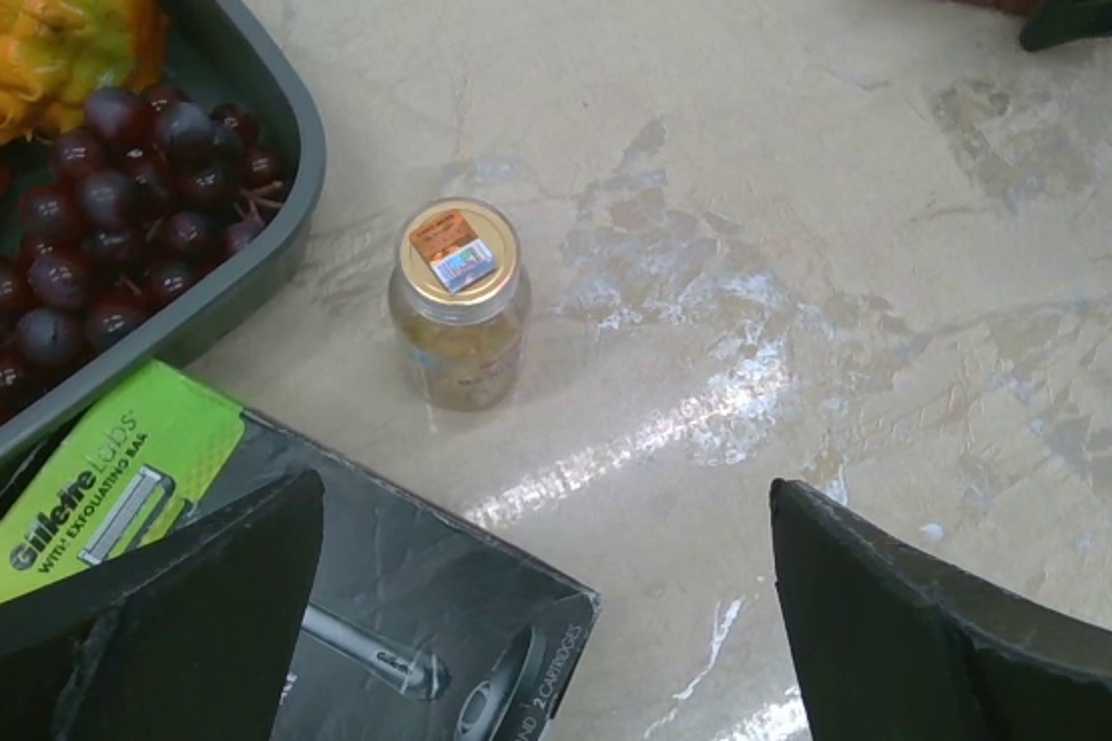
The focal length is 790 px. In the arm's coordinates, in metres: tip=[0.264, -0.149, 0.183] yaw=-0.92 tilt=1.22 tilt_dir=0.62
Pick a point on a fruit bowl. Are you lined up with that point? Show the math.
Fruit bowl: at (223, 57)
Spot straight below the gripper: (526, 570)
Error right in the picture ~ -0.134 m
Error up in the picture ~ 0.212 m
Picture right, in the arm's axes = (cos(yaw), sin(yaw)) = (cos(-0.92), sin(-0.92)) = (0.606, -0.796)
Picture up, in the arm's axes = (-sin(yaw), cos(yaw)) = (0.796, 0.606)
Move = error right * picture right + error up * picture up = -0.134 * (0.606, -0.796) + 0.212 * (0.796, 0.606) = (0.088, 0.235) m
Target = tip + move = (0.264, -0.149) + (0.088, 0.235) = (0.352, 0.086) m
Length of the move = sqrt(0.088**2 + 0.235**2) = 0.251 m
Lined up (within 0.02 m)? 0.251 >= 0.02, so no
